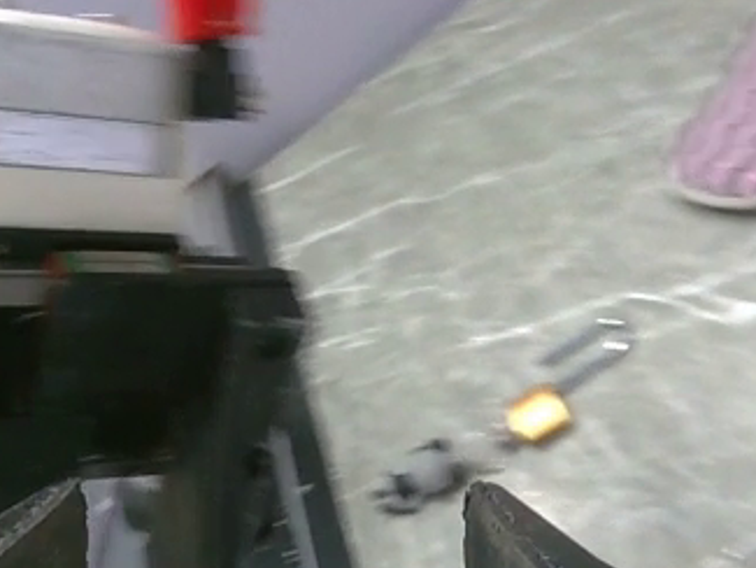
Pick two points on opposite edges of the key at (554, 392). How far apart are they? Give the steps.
Real span ~ 9.2 cm
Edges: (513, 445), (613, 319)
Span in the image = sqrt((613 - 513)**2 + (445 - 319)**2) = 161 px
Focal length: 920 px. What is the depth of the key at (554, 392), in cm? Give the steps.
Distance from the camera = focal length * real span / span in the image = 920 * 9.2 / 161 = 52.6 cm
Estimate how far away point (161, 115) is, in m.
0.164
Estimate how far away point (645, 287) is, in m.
0.521
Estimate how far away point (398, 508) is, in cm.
55.2
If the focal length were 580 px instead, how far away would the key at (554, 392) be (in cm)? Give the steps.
Distance from the camera = focal length * real span / span in the image = 580 * 9.2 / 161 = 33.1 cm
